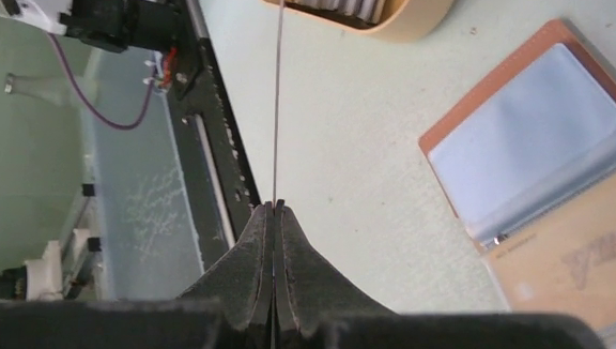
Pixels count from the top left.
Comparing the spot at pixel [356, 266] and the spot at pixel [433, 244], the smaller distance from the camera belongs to the spot at pixel [433, 244].
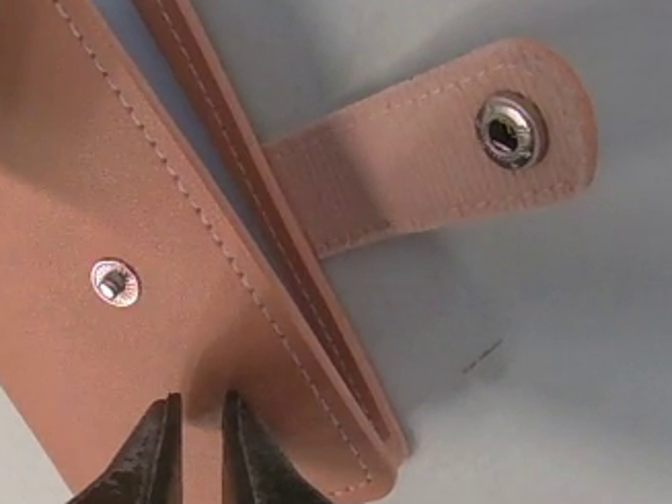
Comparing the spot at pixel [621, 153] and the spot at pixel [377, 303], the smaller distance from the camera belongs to the spot at pixel [621, 153].
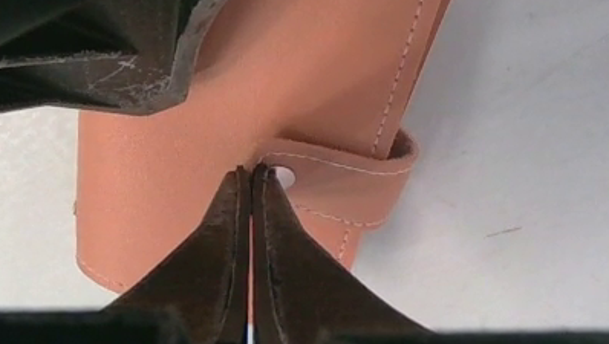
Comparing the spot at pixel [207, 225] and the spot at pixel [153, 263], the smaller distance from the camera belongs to the spot at pixel [207, 225].
